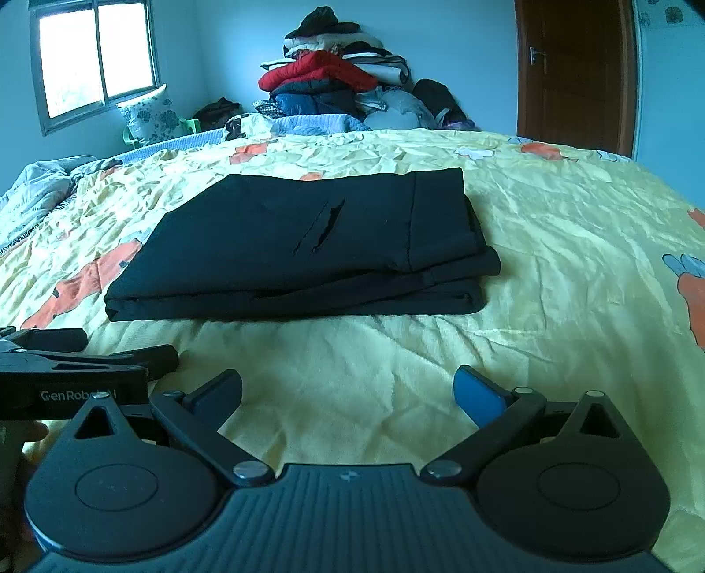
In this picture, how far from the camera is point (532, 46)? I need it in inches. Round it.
59 in
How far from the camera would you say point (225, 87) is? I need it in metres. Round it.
2.34 m
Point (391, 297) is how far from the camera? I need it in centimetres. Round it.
19 cm
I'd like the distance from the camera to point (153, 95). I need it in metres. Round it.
1.71 m
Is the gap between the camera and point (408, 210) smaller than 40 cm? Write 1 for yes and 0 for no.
1
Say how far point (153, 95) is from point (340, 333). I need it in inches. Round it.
101 in
